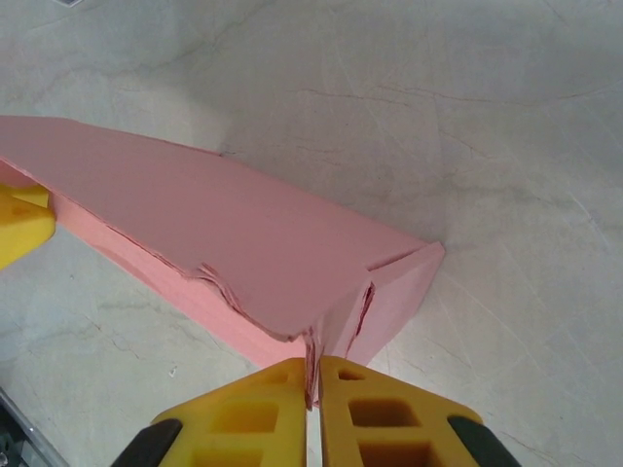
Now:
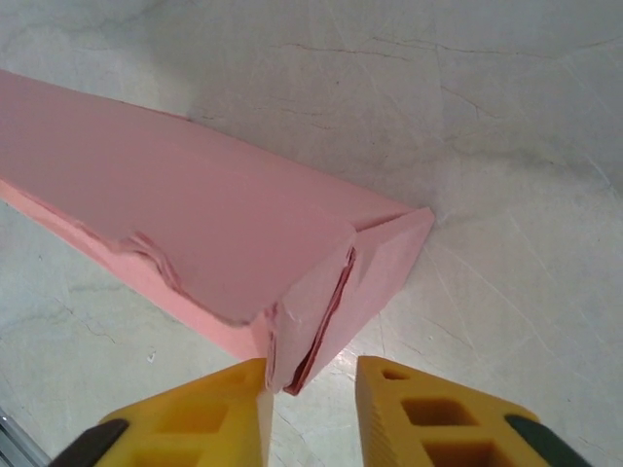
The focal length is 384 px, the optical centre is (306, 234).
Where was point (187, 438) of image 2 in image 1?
on the gripper
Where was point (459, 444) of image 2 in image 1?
on the gripper
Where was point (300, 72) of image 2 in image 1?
[313, 114]
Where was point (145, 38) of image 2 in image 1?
[175, 81]
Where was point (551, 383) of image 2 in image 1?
[544, 401]
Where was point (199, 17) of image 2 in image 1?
[224, 65]
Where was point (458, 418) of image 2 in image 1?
on the gripper
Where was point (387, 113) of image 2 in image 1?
[392, 152]
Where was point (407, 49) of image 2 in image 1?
[408, 96]
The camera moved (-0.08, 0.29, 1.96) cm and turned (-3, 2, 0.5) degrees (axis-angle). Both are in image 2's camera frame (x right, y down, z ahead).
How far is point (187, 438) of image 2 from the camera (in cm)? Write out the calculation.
Match in image 1: it moves with the camera, so can't triangulate
Depth ≈ 5.9 cm
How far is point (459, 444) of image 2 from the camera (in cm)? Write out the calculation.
Match in image 1: it moves with the camera, so can't triangulate
Depth ≈ 5.8 cm
